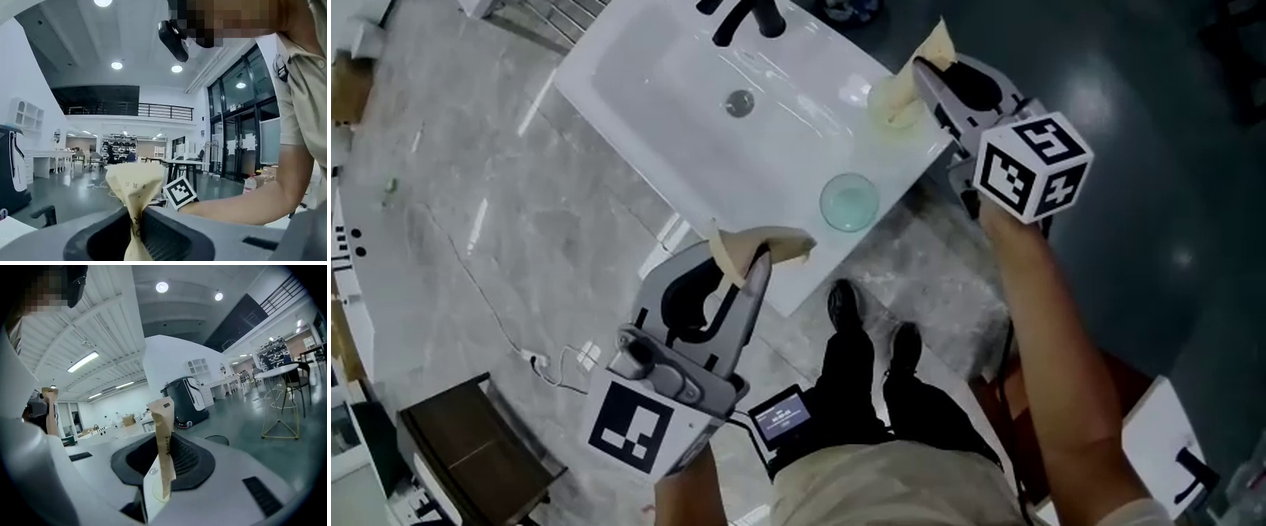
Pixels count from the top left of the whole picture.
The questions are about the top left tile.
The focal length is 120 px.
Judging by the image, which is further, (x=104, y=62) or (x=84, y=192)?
(x=104, y=62)

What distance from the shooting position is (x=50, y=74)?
5198mm

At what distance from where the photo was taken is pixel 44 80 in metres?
2.277

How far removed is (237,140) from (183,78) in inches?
179.06

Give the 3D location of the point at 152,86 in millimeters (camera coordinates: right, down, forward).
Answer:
(-600, -2662, 6986)

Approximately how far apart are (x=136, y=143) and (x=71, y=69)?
246.62 inches

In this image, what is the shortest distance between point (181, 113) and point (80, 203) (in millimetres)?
6665

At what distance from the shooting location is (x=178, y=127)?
675.2 centimetres

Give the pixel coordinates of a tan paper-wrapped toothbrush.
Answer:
[135, 207]

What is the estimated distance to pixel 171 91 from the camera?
7235 millimetres

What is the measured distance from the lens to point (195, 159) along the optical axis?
6.157 meters

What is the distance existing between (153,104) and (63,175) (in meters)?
5.682

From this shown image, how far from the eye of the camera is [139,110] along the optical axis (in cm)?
661.7

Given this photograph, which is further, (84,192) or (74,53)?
(74,53)

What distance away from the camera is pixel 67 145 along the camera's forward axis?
22.192 feet

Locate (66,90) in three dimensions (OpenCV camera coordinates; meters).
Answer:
(-6.114, -2.979, 6.003)

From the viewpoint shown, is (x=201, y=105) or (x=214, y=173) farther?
(x=201, y=105)

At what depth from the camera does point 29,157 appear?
4.507 feet
